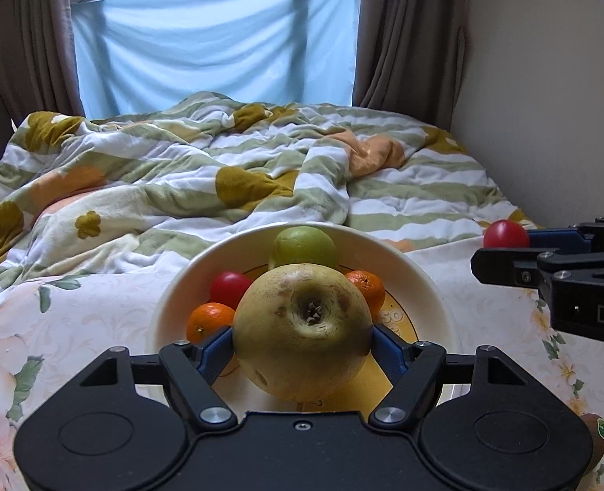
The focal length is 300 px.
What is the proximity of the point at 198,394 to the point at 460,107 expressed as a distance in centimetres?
132.2

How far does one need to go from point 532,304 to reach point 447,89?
44.92 inches

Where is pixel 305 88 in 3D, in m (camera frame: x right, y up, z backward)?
(0.016, 0.726, -1.225)

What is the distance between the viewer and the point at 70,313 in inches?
7.65

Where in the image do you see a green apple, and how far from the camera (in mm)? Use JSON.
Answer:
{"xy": [305, 246], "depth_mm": 190}

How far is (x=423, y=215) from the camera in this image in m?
0.59

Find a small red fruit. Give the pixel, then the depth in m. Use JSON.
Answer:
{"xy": [229, 285], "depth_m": 0.190}

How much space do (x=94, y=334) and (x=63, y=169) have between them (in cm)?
64.3

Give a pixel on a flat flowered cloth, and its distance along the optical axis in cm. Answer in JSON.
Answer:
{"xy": [85, 315], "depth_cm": 19.5}

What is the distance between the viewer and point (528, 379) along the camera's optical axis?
0.204ft

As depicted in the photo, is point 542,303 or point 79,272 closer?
point 542,303

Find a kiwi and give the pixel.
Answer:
(596, 438)

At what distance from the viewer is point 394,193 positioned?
0.67m

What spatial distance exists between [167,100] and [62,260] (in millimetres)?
991

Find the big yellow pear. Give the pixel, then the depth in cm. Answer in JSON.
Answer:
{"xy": [303, 331], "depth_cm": 11.0}

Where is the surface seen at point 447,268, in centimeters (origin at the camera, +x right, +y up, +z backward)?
(13.8, -2.0, -25.6)

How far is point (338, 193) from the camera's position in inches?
22.58

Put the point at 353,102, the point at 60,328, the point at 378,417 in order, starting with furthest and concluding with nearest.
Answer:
the point at 353,102 > the point at 60,328 > the point at 378,417

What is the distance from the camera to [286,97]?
4.074 feet

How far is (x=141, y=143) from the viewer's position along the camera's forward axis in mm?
665

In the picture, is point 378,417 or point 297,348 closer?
point 378,417

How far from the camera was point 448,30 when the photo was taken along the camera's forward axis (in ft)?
2.80

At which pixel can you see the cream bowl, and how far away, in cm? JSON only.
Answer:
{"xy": [425, 291], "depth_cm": 19.3}
